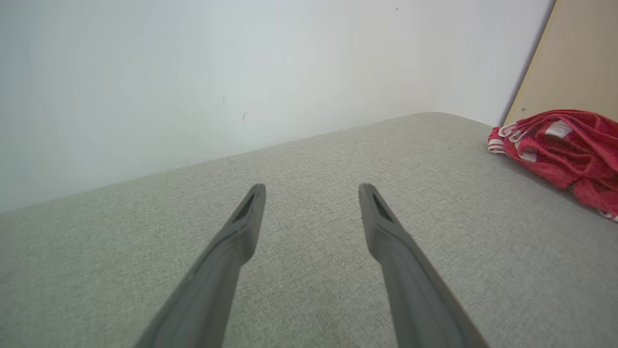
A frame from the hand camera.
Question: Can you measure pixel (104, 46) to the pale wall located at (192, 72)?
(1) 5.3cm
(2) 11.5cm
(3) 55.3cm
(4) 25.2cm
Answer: 2

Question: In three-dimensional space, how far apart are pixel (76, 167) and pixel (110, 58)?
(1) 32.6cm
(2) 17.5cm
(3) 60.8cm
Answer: 2

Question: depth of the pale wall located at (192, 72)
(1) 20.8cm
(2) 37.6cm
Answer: 2

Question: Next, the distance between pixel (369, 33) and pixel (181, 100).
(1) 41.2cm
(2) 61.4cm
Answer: 1

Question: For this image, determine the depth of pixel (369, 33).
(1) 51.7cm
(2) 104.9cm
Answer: 1

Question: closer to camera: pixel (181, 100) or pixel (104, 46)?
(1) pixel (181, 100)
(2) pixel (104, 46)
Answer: 2

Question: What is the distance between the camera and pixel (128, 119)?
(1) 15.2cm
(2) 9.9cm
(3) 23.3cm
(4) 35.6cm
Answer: 4

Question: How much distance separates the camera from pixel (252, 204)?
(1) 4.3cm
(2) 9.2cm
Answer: 2

